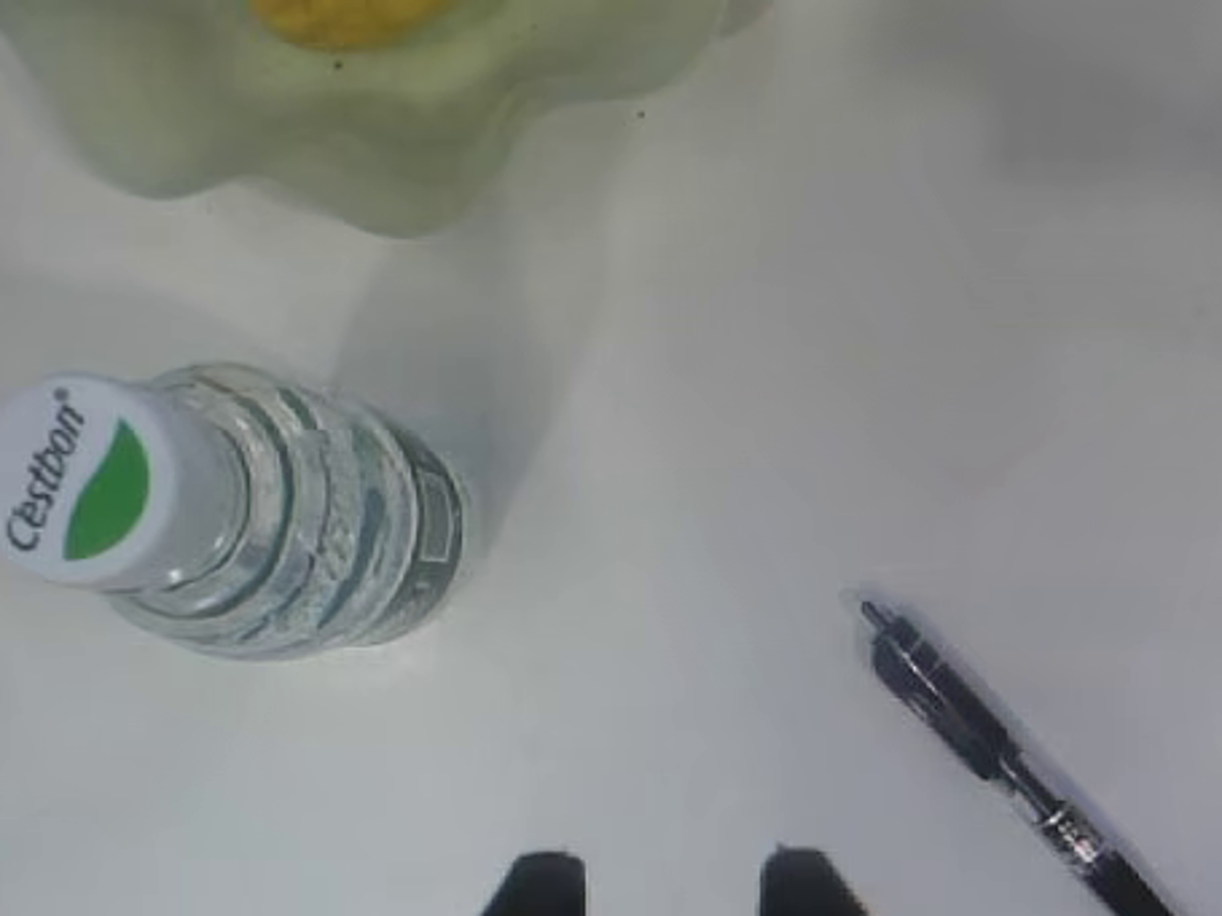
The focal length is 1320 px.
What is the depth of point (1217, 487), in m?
0.358
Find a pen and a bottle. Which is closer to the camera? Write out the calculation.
Pen: pixel (917, 672), depth ~ 35.6 cm
Bottle: pixel (248, 517), depth ~ 21.6 cm
Compare the depths: 21.6 < 35.6
Closer: bottle
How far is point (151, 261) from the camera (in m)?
0.374
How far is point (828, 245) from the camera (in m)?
0.363
